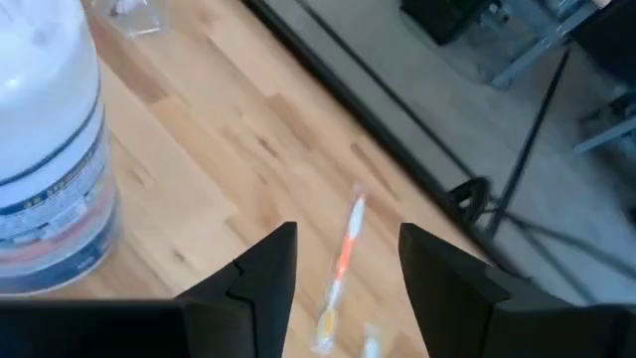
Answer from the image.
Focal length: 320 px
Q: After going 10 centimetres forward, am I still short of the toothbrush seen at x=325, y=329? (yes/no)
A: yes
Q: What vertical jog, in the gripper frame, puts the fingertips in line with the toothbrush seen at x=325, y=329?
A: 19.2 centimetres down
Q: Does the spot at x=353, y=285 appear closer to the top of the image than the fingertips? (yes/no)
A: no
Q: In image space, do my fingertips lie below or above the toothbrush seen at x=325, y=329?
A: above
